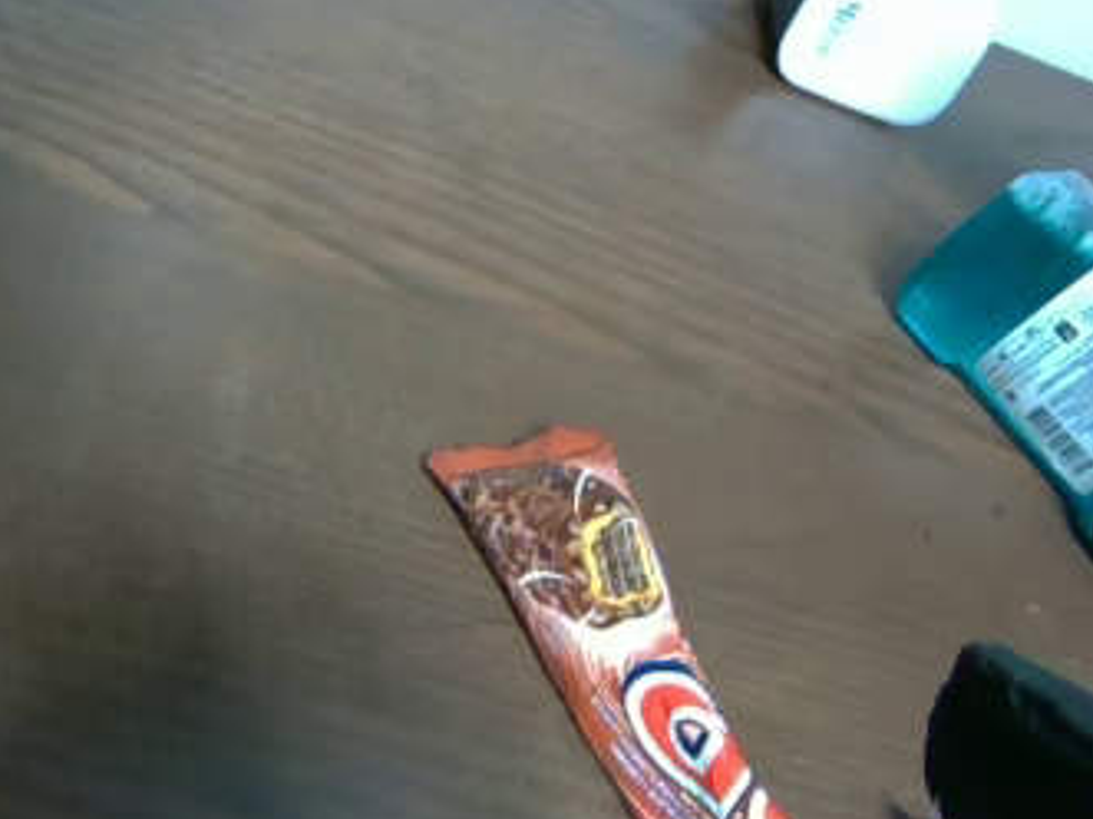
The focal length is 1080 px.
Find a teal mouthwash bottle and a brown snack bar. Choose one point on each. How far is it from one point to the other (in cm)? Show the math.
Teal mouthwash bottle: pixel (1041, 308), depth ≈ 36.4 cm
Brown snack bar: pixel (543, 493), depth ≈ 26.9 cm
Difference across the image ≈ 18.9 cm
Depth difference = 36.4 - 26.9 = 9.5 cm
Distance = sqrt(difference across the image^2 + depth difference^2) = sqrt(18.9^2 + 9.5^2) = 21.2 cm
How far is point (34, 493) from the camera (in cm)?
24.2
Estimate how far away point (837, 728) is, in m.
0.28
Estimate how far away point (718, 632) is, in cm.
28.3
